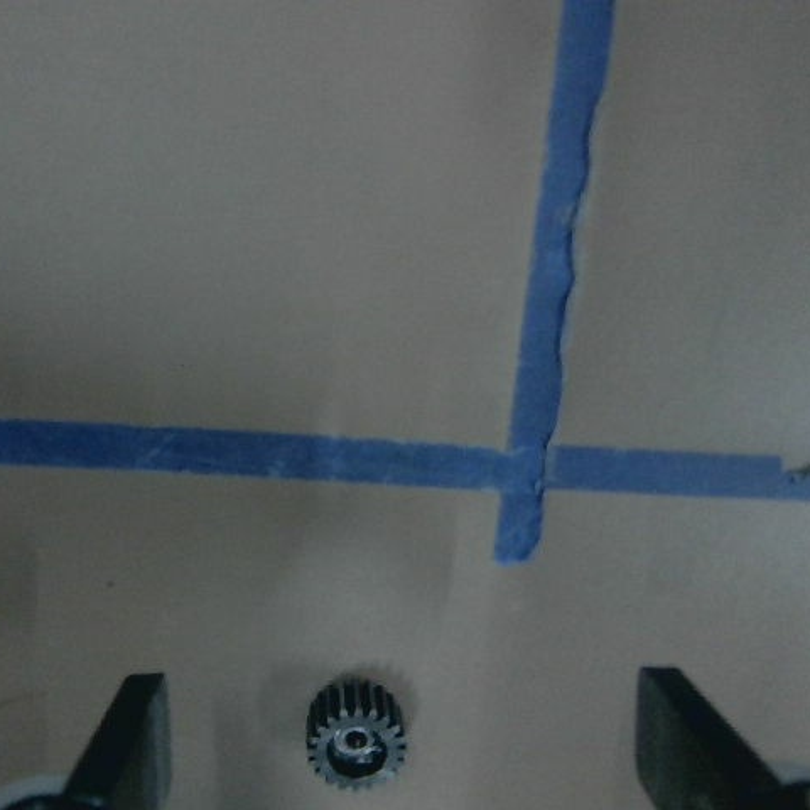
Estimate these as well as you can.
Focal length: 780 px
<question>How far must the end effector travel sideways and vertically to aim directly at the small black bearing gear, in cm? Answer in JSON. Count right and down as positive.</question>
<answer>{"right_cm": -0.8, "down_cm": 2.0}</answer>
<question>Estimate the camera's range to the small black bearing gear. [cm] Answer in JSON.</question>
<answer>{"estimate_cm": 17.5}</answer>
